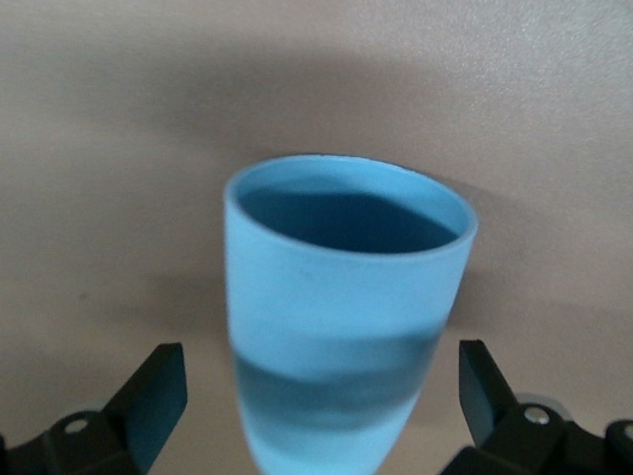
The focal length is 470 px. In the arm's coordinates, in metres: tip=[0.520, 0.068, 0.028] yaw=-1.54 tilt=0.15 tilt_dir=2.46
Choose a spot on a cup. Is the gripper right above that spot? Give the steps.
Cup: at (355, 354)
Where the gripper would land: (323, 357)
Offset right in the picture ≈ 0.015 m
Offset up in the picture ≈ 0.022 m
Picture right, in the arm's axes = (cos(yaw), sin(yaw)) = (cos(-1.54), sin(-1.54)) = (0.031, -1.000)
Picture up, in the arm's axes = (-sin(yaw), cos(yaw)) = (1.000, 0.031)
Move = offset right · picture right + offset up · picture up = 0.015 · (0.031, -1.000) + 0.022 · (1.000, 0.031) = (0.022, -0.014) m
Target = tip + move = (0.520, 0.068) + (0.022, -0.014) = (0.542, 0.054) m
Distance to move = √(0.022² + (-0.014)²) = 0.026 m
Lined up (within 0.02 m)? 0.026 ≥ 0.02, so no
